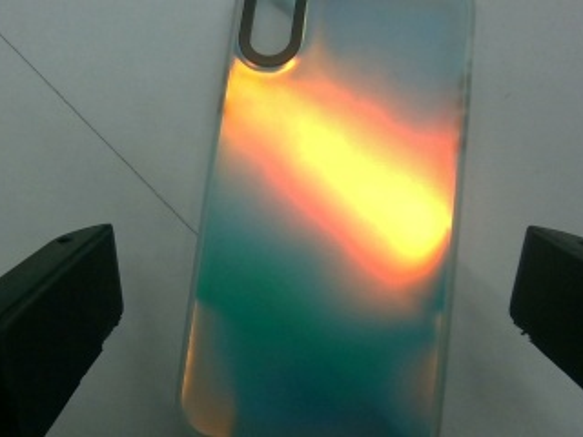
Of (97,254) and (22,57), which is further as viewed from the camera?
(22,57)

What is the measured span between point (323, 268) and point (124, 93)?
88mm

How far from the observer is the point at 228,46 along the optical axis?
0.432ft

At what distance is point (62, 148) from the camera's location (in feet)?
0.42

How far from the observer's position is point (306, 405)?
0.384 ft

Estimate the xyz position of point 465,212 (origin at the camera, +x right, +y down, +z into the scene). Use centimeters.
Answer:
(5.3, -0.2, 12.3)

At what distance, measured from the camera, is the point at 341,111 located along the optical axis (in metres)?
0.13

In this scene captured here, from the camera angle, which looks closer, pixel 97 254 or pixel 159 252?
pixel 97 254

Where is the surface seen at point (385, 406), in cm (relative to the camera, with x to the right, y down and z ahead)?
(2.7, 5.5, 11.6)

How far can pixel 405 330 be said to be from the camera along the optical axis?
119mm

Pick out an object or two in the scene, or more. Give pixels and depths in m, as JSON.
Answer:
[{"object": "phone case", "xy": [330, 237], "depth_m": 0.123}]

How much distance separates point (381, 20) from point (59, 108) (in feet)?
0.37

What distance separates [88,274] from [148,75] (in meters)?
0.08

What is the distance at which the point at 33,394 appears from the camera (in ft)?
0.20

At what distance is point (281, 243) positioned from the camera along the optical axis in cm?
12.3

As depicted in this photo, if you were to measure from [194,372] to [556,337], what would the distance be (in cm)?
9.4

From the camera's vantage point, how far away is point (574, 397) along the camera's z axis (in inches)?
4.56
